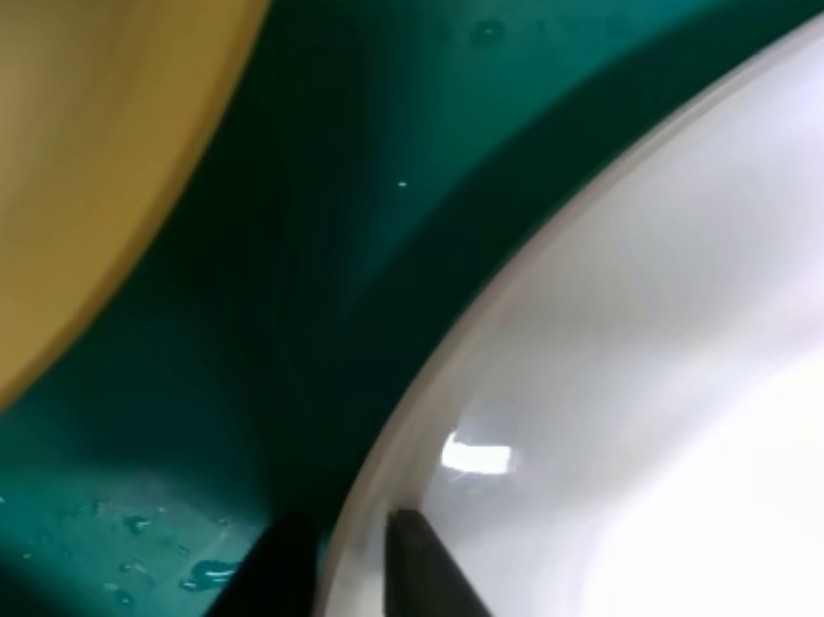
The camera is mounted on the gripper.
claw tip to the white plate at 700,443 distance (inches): 2.1
